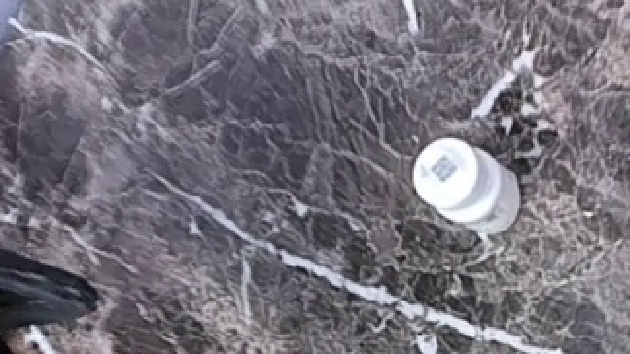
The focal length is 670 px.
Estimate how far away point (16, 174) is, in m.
0.442
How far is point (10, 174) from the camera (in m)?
0.446
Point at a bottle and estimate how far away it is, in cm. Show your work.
Position in the image: (463, 183)
Endpoints: (445, 216), (491, 156)
Size in the image = √((491 - 445)² + (216 - 156)²) = 76 px
Physical size ≈ 2.8 cm
Distance = focal length · physical size / size in the image = 670 · 2.8 / 76 = 24.7 cm
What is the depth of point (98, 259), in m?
0.388
